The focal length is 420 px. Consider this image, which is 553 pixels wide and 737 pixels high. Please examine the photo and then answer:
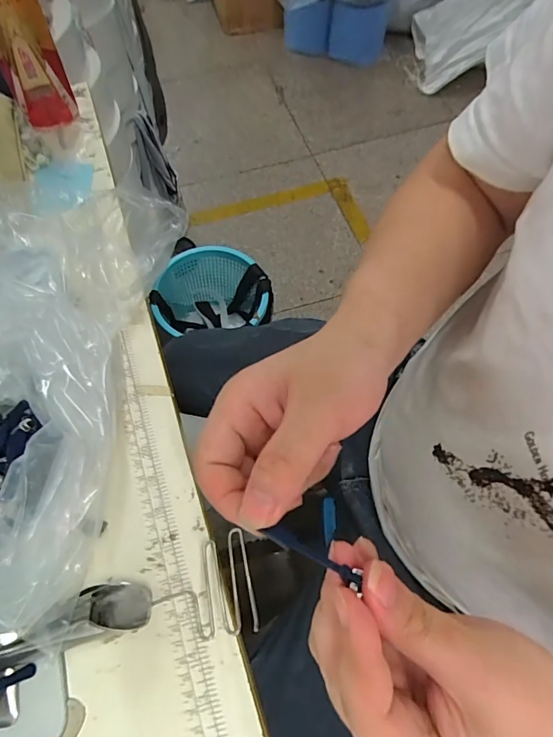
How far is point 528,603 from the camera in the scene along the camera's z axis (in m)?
0.283

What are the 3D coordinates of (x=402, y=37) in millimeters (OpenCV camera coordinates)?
(422, -1152, 1635)

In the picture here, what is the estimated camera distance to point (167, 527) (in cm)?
31.5

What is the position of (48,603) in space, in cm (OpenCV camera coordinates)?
(-13.8, 14.1, 22.8)

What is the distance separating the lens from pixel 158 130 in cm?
116.7

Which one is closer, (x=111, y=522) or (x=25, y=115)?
(x=111, y=522)

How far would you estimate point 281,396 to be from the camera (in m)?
0.213

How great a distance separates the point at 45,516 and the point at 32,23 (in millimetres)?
490

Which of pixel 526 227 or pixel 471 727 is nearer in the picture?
pixel 471 727

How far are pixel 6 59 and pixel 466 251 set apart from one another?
0.497m

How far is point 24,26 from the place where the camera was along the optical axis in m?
0.419

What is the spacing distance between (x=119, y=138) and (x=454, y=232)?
2.397ft

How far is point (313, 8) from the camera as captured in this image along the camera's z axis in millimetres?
1551

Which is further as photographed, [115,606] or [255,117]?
[255,117]

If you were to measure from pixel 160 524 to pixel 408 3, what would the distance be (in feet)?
6.305

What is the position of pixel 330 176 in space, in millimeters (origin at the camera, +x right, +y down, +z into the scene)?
(159, -622, 1466)

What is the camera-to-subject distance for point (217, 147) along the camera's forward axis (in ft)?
4.854

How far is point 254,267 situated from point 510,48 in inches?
27.61

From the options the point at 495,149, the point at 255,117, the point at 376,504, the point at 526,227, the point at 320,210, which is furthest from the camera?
the point at 255,117

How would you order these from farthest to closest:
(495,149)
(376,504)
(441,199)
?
(376,504) → (441,199) → (495,149)

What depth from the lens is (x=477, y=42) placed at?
152.6 cm

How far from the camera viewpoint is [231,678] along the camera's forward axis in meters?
0.273

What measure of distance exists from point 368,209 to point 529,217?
118.1 centimetres
